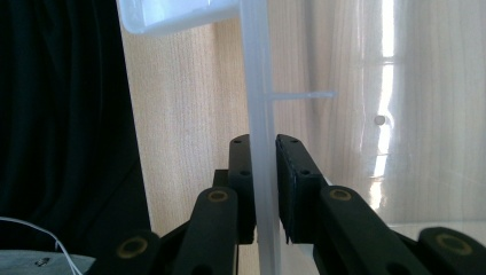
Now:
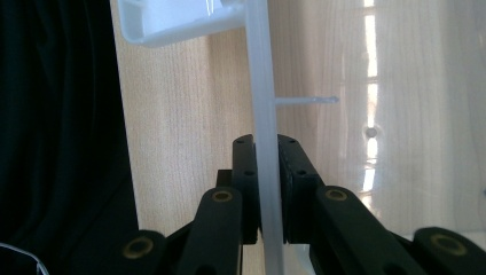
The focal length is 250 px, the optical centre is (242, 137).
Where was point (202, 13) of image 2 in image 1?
[199, 4]
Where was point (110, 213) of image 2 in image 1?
[122, 195]
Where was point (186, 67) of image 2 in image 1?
[191, 53]
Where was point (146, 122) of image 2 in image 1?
[152, 108]
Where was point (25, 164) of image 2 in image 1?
[41, 149]
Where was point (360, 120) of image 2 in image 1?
[369, 107]
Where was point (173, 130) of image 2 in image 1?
[179, 116]
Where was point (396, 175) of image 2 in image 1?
[403, 163]
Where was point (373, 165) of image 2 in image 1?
[382, 153]
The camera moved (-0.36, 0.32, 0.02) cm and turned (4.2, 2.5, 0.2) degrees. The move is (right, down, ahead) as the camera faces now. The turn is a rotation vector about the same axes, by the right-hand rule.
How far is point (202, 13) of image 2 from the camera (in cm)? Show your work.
Same point in image 1: (199, 4)
Lens distortion: small
Corrected for the turn = (199, 4) rotated by (-4.2, -2.5, -0.2) degrees = (189, 26)
Disparity in x = 189 − 202 = -13 px
Pixels from centre = 189 − 242 = -53 px
Depth = (focal length × move right − pixels from centre × move ahead) ÷ disparity = (250 × (-0.36) − (-53) × 0.02) ÷ (-13) = (-90 − (-1.06)) ÷ (-13) = -88.94 ÷ (-13) = 6.8 cm
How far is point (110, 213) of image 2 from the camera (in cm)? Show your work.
Same point in image 1: (122, 195)
Lens distortion: small
Corrected for the turn = (122, 195) rotated by (-4.2, -2.5, -0.2) degrees = (106, 217)
Disparity in x = 106 − 110 = -4 px, too small to triangulate
Depth ≈ 23.0 cm
